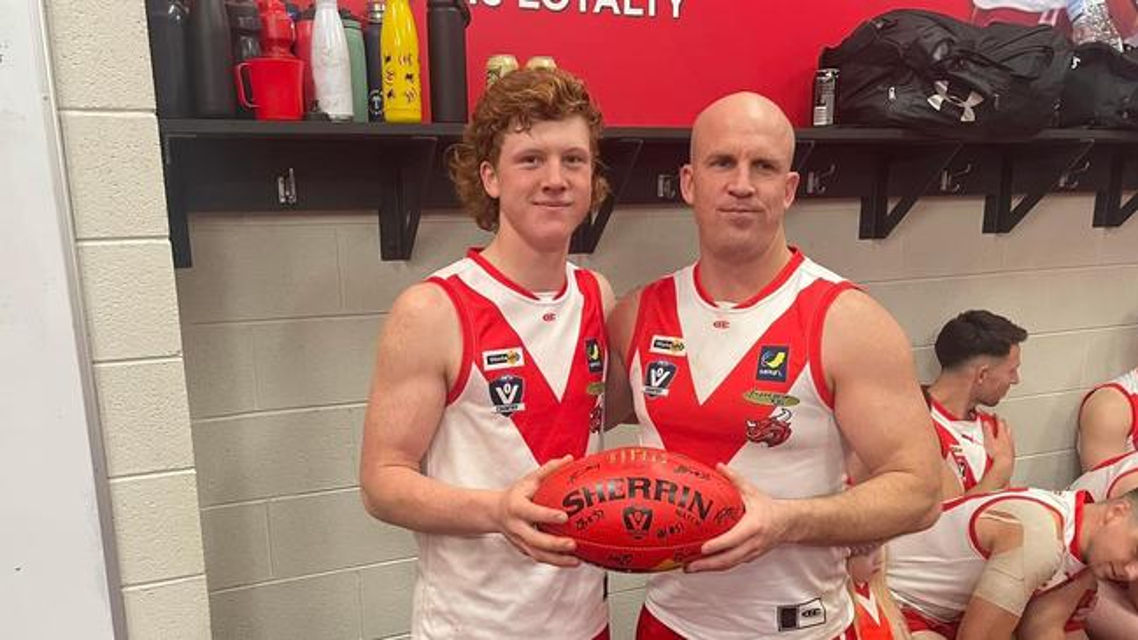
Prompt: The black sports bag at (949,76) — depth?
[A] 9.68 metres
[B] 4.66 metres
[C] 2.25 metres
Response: [C]

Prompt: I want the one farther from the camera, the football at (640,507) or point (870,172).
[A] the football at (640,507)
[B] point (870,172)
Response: [B]

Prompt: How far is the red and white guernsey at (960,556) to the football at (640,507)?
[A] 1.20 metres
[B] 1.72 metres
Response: [A]

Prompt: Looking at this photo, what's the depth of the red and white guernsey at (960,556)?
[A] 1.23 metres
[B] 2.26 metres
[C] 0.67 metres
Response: [B]

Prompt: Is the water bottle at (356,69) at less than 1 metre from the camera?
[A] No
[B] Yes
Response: [A]

